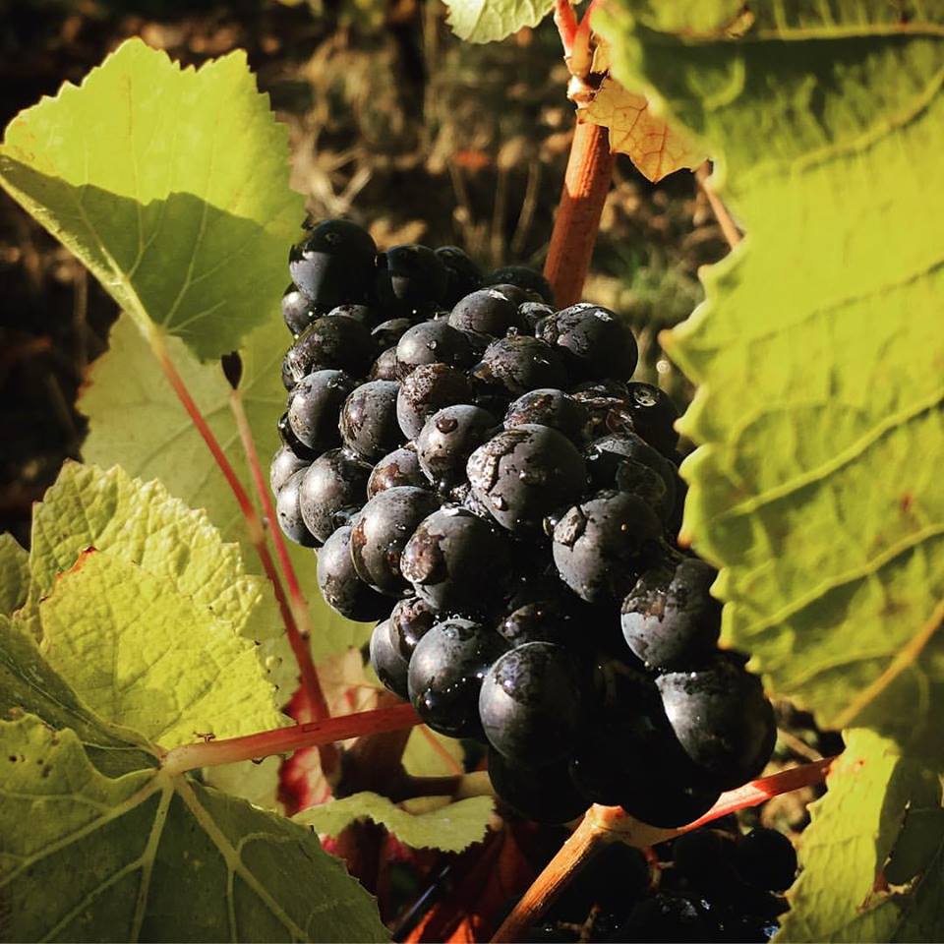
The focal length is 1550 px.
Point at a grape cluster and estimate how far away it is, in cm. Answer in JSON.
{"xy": [507, 530], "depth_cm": 18.3}
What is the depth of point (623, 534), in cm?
17.7
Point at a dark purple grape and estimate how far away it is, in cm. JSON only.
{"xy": [721, 720], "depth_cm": 17.3}
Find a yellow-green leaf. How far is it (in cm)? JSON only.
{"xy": [404, 823], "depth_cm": 22.5}
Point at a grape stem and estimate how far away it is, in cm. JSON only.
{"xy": [250, 525], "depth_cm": 25.7}
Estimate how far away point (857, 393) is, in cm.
16.1
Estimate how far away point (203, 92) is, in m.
0.24
